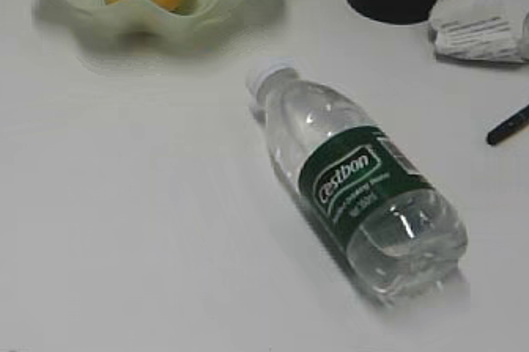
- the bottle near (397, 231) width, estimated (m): 0.06
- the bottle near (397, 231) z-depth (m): 0.39
